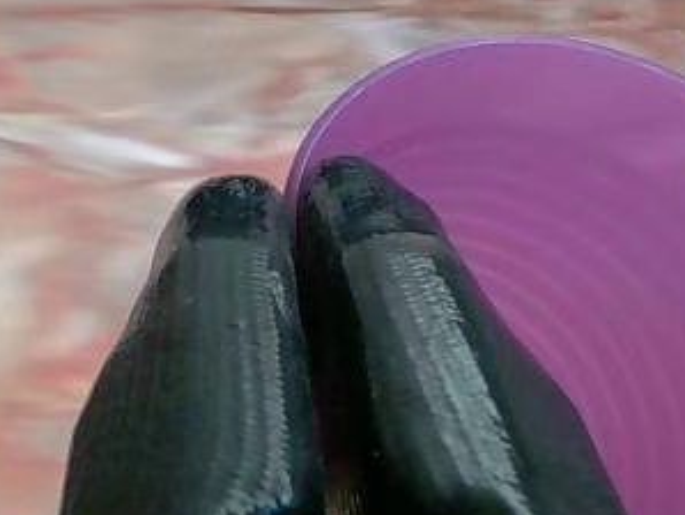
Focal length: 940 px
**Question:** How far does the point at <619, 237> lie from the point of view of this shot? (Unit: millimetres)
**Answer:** 141 mm

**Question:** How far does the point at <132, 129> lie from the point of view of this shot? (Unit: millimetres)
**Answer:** 478 mm

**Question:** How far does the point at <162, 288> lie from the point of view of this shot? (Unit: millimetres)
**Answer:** 73 mm

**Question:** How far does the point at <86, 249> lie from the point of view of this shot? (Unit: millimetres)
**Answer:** 383 mm

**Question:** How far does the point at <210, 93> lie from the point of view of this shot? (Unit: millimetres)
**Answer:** 536 mm

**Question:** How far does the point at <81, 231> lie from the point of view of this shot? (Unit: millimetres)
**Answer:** 393 mm

